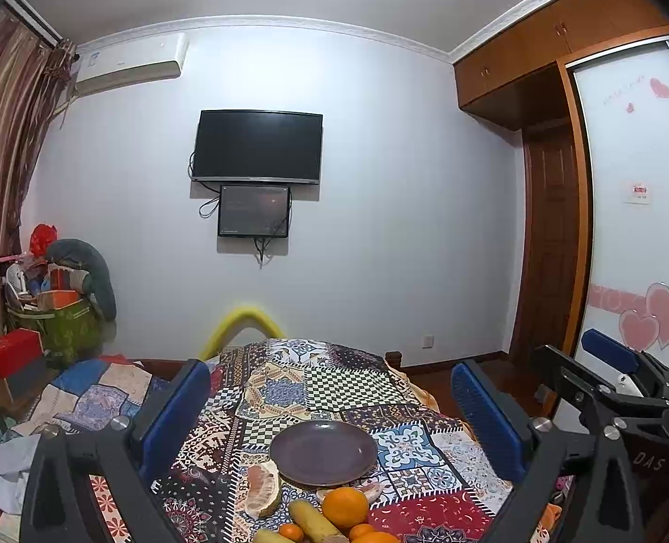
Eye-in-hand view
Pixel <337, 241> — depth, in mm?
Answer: Depth: 1725 mm.
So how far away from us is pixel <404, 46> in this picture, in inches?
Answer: About 64.7 in from the camera.
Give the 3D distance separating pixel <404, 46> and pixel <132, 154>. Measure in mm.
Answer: roughly 2024 mm
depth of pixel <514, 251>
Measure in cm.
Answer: Roughly 210.4 cm.
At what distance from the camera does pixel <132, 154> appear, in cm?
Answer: I'd estimate 134.1 cm.
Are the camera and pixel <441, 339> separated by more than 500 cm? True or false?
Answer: False.
